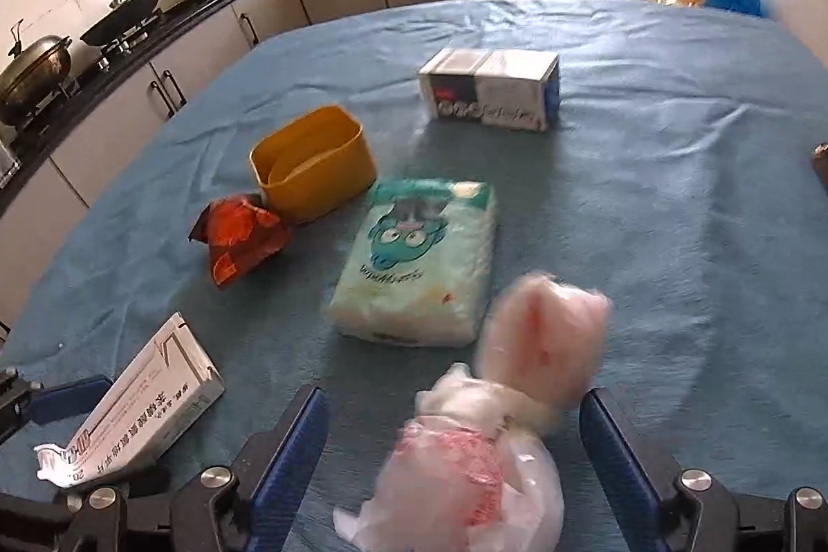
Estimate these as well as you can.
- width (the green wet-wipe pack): 5.7 centimetres
